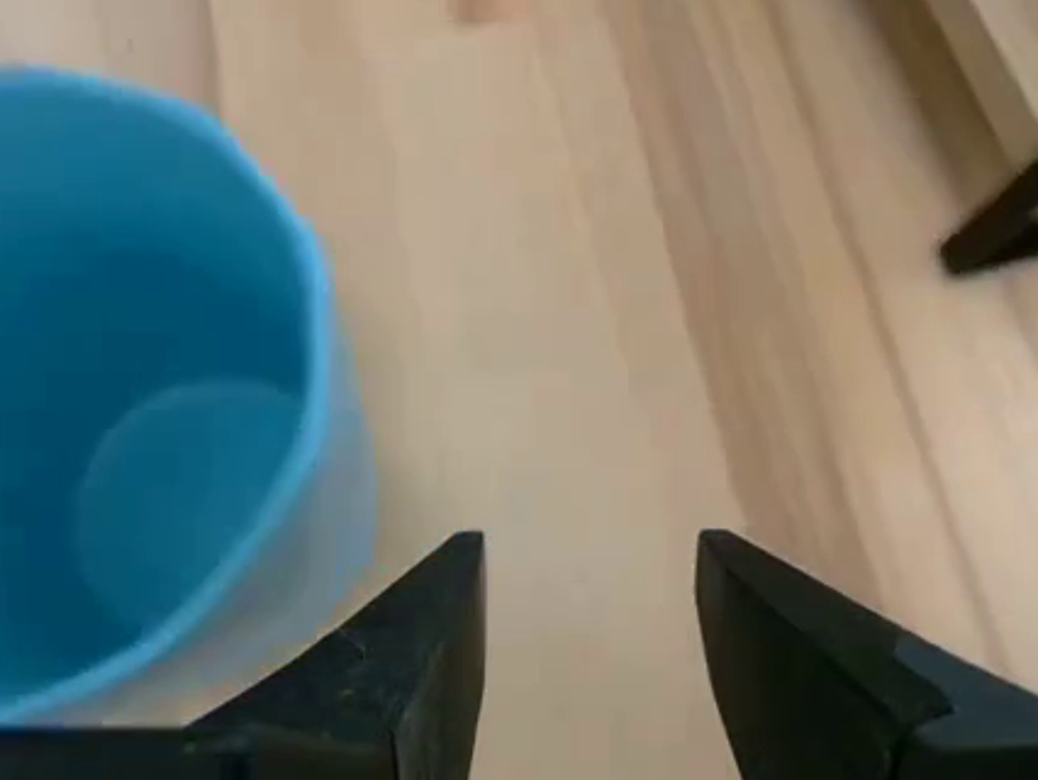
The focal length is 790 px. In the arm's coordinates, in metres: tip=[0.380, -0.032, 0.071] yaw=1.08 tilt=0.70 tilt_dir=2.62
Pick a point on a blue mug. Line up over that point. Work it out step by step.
Blue mug: at (62, 459)
Going straight down, the gripper lands at: (561, 617)
Offset right in the picture ≈ -0.110 m
Offset up in the picture ≈ 0.031 m
Picture right, in the arm's axes = (cos(yaw), sin(yaw)) = (cos(1.08), sin(1.08)) = (0.471, 0.882)
Picture up, in the arm's axes = (-sin(yaw), cos(yaw)) = (-0.882, 0.471)
Move = offset right × picture right + offset up × picture up = -0.110 × (0.471, 0.882) + 0.031 × (-0.882, 0.471) = (-0.079, -0.082) m
Goal = tip + move = (0.380, -0.032) + (-0.079, -0.082) = (0.301, -0.114) m
Distance to move = √((-0.079)² + (-0.082)²) = 0.114 m
Already lined up (within 0.02 m)? 0.114 ≥ 0.02, so no
